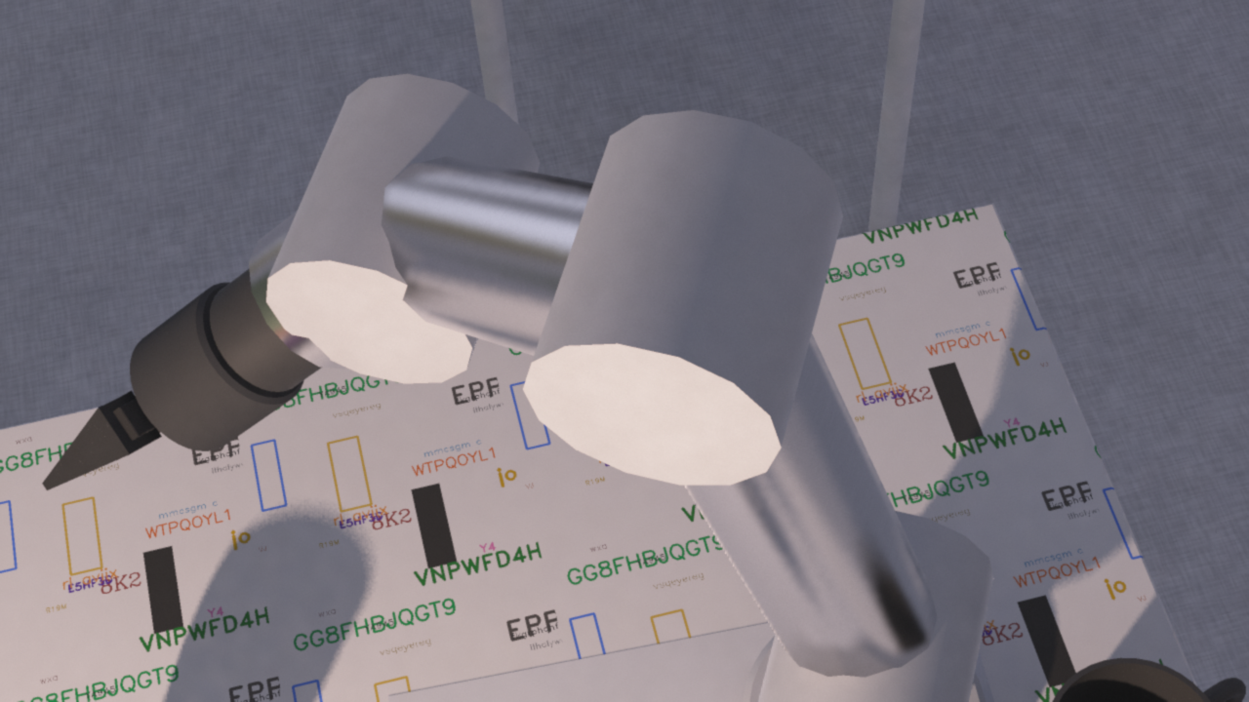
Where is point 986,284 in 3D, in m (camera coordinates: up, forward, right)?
(0.042, 1.285, 0.226)

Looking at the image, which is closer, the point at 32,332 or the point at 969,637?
the point at 969,637

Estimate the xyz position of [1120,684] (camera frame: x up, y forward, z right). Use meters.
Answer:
(-0.174, 1.066, 0.258)

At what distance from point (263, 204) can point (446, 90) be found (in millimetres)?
1276

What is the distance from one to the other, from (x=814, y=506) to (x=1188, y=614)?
1.153 meters

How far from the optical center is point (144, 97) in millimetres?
2279

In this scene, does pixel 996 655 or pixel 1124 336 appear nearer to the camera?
pixel 996 655

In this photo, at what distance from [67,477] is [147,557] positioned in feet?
0.488

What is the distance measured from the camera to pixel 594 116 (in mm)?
2241

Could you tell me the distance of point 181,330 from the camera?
1020 mm

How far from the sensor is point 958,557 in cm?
101.4

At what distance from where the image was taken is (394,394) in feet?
4.133

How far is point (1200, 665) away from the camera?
74.11 inches

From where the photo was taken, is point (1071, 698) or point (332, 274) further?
point (1071, 698)

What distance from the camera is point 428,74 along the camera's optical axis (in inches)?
89.78

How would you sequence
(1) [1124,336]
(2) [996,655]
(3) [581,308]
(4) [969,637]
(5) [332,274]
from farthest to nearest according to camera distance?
(1) [1124,336]
(2) [996,655]
(4) [969,637]
(5) [332,274]
(3) [581,308]

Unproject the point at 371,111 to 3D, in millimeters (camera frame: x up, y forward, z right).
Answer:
(112, 958, -118)

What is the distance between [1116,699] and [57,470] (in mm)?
570

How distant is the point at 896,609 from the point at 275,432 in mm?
458

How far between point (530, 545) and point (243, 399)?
0.810 ft

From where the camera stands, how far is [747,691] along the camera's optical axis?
3.655 feet

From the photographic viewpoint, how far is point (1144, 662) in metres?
1.042

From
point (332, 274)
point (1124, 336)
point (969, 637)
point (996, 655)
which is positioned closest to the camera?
point (332, 274)
